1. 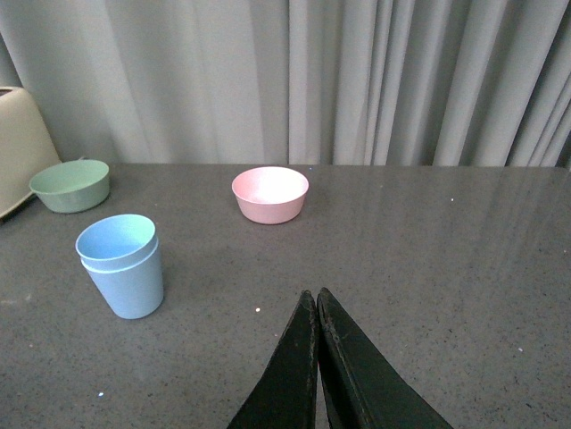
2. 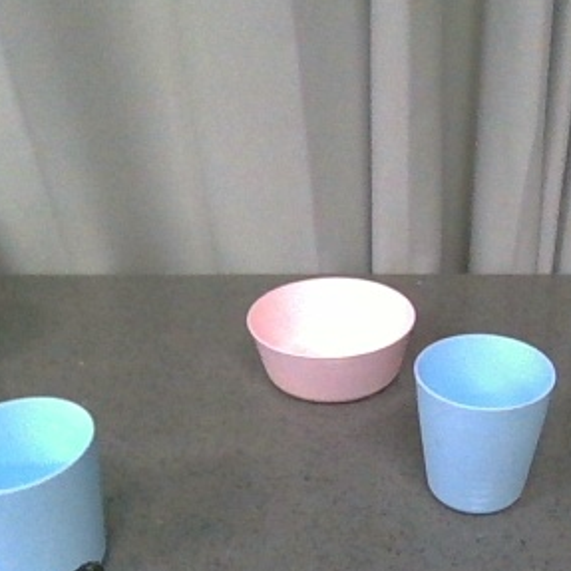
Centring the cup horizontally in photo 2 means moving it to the left.
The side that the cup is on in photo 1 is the left.
